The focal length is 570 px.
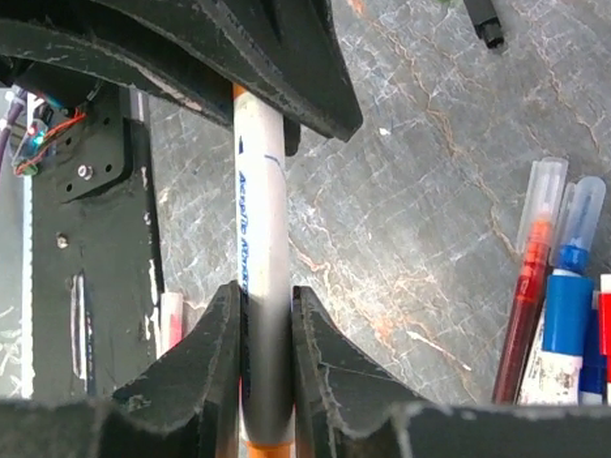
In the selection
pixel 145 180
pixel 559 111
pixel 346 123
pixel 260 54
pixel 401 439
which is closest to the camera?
pixel 401 439

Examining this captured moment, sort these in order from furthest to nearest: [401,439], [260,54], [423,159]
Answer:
[423,159], [260,54], [401,439]

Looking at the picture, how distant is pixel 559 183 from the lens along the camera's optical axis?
255 millimetres

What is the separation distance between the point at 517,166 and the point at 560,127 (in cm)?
2.6

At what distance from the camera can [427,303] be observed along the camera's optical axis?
0.275 meters

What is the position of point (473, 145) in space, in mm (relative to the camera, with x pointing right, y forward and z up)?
(83, 285, 41)

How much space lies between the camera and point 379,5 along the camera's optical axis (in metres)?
0.333

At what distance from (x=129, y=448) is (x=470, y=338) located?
0.790 feet

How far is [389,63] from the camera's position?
0.320 meters

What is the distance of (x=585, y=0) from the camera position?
0.913ft

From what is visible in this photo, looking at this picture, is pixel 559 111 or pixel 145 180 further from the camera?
pixel 145 180

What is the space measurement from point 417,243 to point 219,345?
0.653 feet

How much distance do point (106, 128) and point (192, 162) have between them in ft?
0.272

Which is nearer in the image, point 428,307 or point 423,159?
point 428,307

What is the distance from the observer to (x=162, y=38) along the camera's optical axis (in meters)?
0.130

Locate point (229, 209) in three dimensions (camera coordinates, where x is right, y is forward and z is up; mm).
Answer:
(-47, 346, 12)

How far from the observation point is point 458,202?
281 millimetres

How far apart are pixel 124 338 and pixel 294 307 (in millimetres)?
260

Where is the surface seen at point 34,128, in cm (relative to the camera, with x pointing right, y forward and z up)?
(-21.8, 44.1, 8.1)

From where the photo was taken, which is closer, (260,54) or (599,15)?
(260,54)

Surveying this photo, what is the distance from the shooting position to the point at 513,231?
266mm

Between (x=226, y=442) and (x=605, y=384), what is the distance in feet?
0.632

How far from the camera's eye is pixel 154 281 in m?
0.359
